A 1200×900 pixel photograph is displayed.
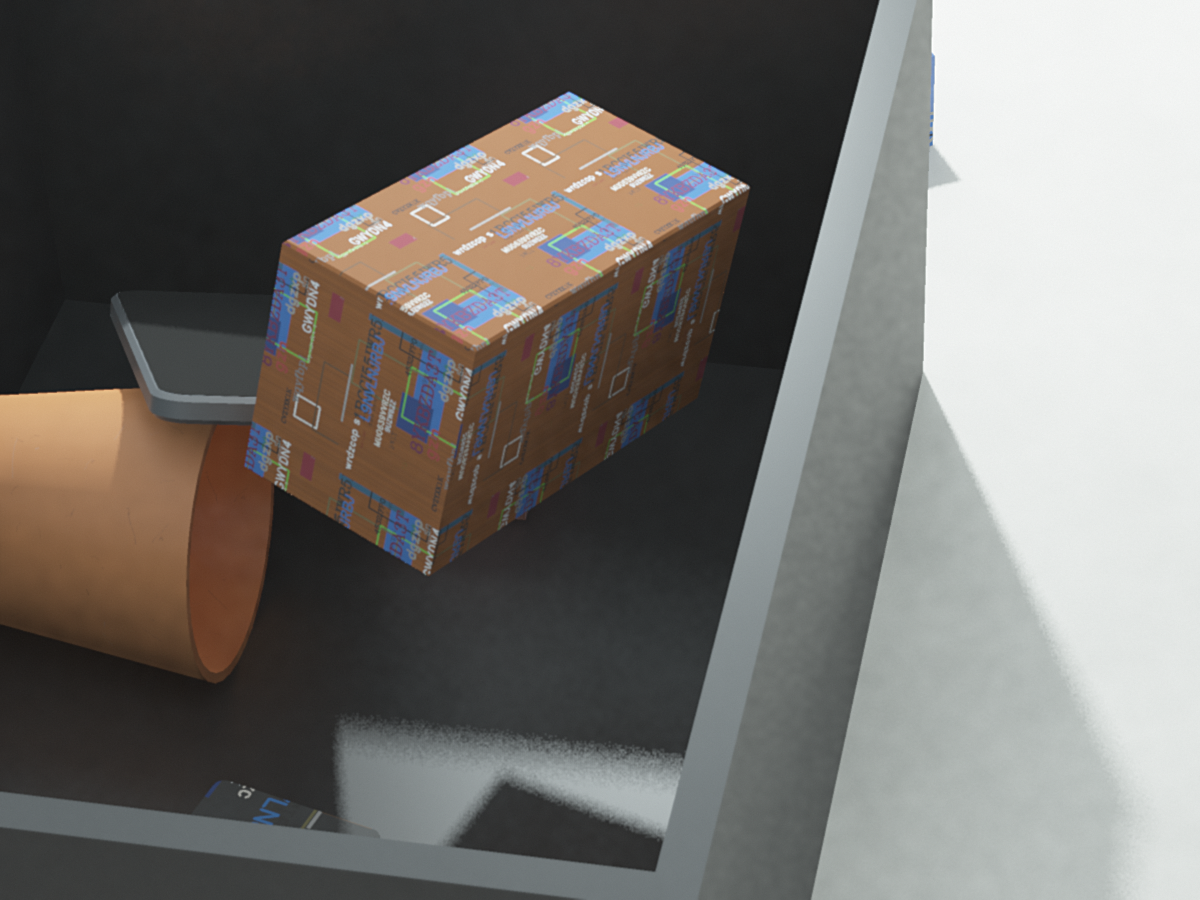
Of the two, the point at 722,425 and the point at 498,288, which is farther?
the point at 722,425

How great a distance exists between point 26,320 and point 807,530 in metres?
0.372

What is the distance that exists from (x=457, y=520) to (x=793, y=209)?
23.6 cm

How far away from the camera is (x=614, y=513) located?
3.751 ft

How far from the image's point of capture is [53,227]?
47.93 inches

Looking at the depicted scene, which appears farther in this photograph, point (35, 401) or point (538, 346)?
point (35, 401)

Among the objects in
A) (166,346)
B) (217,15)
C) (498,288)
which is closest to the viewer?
(498,288)

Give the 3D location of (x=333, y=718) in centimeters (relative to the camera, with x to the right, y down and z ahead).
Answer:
(-7.8, 7.9, 107.8)

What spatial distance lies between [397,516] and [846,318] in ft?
0.421

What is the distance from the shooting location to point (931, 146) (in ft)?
4.237

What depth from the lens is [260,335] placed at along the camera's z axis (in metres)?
1.098

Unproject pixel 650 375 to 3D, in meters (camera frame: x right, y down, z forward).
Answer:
(0.014, -0.021, 1.019)

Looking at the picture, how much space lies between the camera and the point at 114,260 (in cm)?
122.1

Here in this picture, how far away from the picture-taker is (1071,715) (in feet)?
3.517

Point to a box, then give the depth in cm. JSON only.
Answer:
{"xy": [491, 328], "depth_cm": 92.9}

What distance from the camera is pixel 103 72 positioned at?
1.171m

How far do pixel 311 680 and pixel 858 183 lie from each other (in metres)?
0.233

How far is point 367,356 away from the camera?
3.092 feet
